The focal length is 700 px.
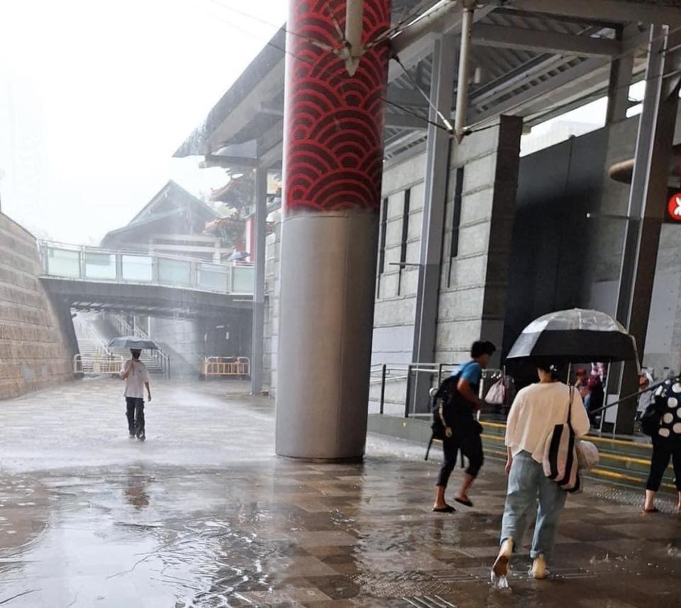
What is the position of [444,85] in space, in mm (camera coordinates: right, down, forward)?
(1951, -4109, 13227)

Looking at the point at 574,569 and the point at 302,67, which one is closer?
the point at 574,569

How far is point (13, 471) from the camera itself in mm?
7375

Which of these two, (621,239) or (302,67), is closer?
(302,67)

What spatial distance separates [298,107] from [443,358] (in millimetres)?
6896

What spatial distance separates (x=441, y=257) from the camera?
1418cm

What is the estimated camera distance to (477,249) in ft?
43.3

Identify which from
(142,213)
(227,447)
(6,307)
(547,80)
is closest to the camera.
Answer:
(227,447)

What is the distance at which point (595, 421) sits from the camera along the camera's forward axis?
11.4 m

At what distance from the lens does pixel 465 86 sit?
7.14 m

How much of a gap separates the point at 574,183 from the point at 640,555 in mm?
11755

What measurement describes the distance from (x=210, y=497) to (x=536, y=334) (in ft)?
10.7

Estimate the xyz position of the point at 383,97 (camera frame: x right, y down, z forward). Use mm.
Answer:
(534, -2575, 8773)

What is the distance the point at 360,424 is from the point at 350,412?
24cm

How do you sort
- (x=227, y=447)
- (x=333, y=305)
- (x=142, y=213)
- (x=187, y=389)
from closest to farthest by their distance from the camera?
(x=333, y=305) → (x=227, y=447) → (x=187, y=389) → (x=142, y=213)

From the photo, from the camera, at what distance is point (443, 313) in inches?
554

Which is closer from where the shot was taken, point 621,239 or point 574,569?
point 574,569

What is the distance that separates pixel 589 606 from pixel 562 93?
15.8 meters

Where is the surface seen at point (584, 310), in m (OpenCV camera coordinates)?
(1.85, 0.05, 5.34)

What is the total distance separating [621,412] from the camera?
968 centimetres

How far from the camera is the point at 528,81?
664 inches

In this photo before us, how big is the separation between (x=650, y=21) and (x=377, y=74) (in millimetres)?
4536

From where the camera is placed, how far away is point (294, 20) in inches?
338
